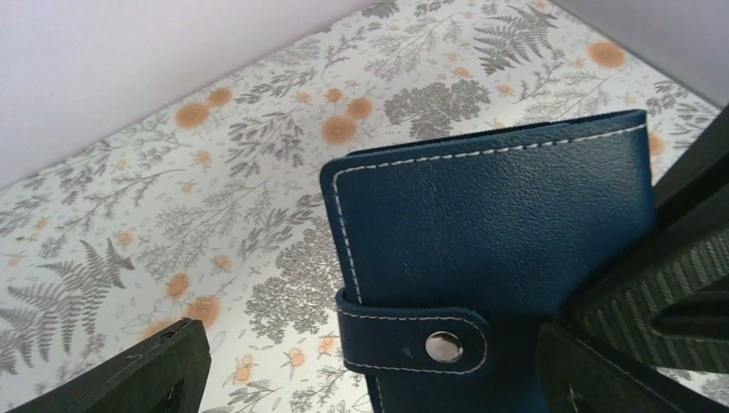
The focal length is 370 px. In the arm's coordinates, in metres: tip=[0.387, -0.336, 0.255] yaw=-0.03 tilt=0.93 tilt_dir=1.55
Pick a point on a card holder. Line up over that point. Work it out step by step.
Card holder: pixel (479, 218)
Going straight down, the gripper lands at: (373, 343)
Offset right in the picture ~ 0.026 m
Offset up in the picture ~ 0.025 m
Picture right, in the arm's axes = (cos(yaw), sin(yaw)) = (cos(-0.03), sin(-0.03)) = (1.000, -0.030)
Picture up, in the arm's axes = (-sin(yaw), cos(yaw)) = (0.030, 1.000)
Move = offset right * picture right + offset up * picture up = 0.026 * (1.000, -0.030) + 0.025 * (0.030, 1.000) = (0.027, 0.024) m
Goal = tip + move = (0.387, -0.336) + (0.027, 0.024) = (0.414, -0.312) m
Length of the move = sqrt(0.027**2 + 0.024**2) = 0.036 m
Lined up before the move (within 0.02 m)? 0.036 >= 0.02, so no
